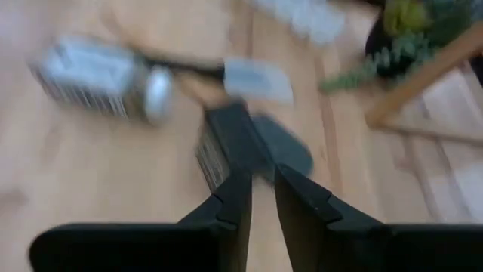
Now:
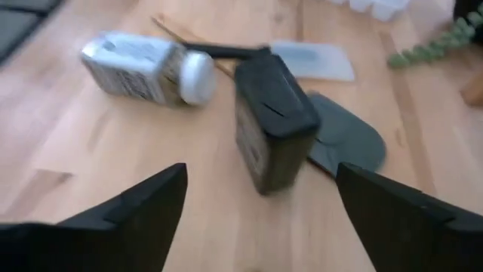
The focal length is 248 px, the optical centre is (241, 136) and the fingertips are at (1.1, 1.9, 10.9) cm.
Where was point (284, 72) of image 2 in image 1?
[247, 119]
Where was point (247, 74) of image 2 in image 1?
[217, 116]
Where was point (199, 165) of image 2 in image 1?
[161, 173]
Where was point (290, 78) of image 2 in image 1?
[252, 124]
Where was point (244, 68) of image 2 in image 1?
[216, 111]
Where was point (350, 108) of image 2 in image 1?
[289, 126]
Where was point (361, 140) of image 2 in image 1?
[296, 156]
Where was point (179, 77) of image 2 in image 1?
[145, 99]
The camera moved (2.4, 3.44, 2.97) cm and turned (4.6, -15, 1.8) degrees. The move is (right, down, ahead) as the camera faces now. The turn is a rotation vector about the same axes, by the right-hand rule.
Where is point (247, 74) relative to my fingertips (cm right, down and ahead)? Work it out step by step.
In image 1: (217, 116)
Lens distortion: small
Without the rotation = (217, 116) rotated by (-4.6, 15, -1.8) degrees = (282, 136)
Shift in y = 136 − 74 = 62 px
Pixels from centre = 136 − 136 = 0 px
Depth = (focal length × move down − pixels from centre × move ahead) / shift = (248 × 3.44 − 0 × 2.97) / 62 = (853.12 − 0) / 62 = 853.12 / 62 = 13.8 cm
Right of the camera = (x − centre x) × depth / focal length = (247 − 241) × 13.8 / 248 = 0.3 cm
Down from the camera = (y − centre y) × depth / focal length = (74 − 136) × 13.8 / 248 = -3.5 cm
From the fingertips = (right, down, depth) − fingertips = (0.3, -3.5, 13.8) − (1.1, 1.9, 10.9) = (-0.8, -5.4, 2.9) cm
Between the fingers? no
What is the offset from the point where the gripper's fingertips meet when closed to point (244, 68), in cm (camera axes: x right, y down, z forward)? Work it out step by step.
In image 1: (216, 111)
Lens distortion: small
Without the rotation = (216, 111) rotated by (-4.6, 15, -1.8) degrees = (281, 131)
Shift in y = 131 − 68 = 63 px
Pixels from centre = 131 − 136 = -5 px
Depth = (focal length × move down − pixels from centre × move ahead) / shift = (248 × 3.44 − (-5) × 2.97) / 63 = (853.12 − (-14.85)) / 63 = 867.97 / 63 = 13.8 cm
Right of the camera = (x − centre x) × depth / focal length = (244 − 241) × 13.8 / 248 = 0.2 cm
Down from the camera = (y − centre y) × depth / focal length = (68 − 136) × 13.8 / 248 = -3.8 cm
From the fingertips = (right, down, depth) − fingertips = (0.2, -3.8, 13.8) − (1.1, 1.9, 10.9) = (-0.9, -5.7, 2.9) cm
Between the fingers? no
